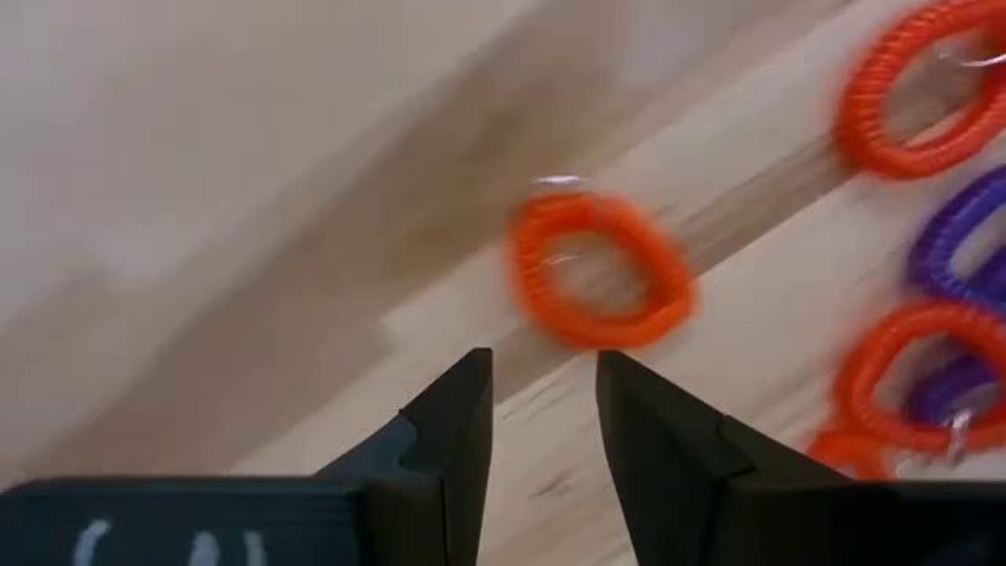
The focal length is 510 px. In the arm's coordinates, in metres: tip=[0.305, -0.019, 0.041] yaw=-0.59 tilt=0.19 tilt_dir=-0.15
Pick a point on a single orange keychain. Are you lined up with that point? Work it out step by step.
Single orange keychain: pixel (599, 269)
Spot straight below the gripper: (522, 323)
Error right in the picture ≈ 0.021 m
Error up in the picture ≈ 0.015 m
Picture right, in the arm's axes = (cos(yaw), sin(yaw)) = (cos(-0.59), sin(-0.59)) = (0.831, -0.556)
Picture up, in the arm's axes = (-sin(yaw), cos(yaw)) = (0.556, 0.831)
Move = error right × picture right + error up × picture up = 0.021 × (0.831, -0.556) + 0.015 × (0.556, 0.831) = (0.026, 0.001) m
New position = tip + move = (0.305, -0.019) + (0.026, 0.001) = (0.331, -0.018) m
Distance to move = √(0.026² + 0.001²) = 0.026 m
Lined up (within 0.02 m)? 0.026 ≥ 0.02, so no
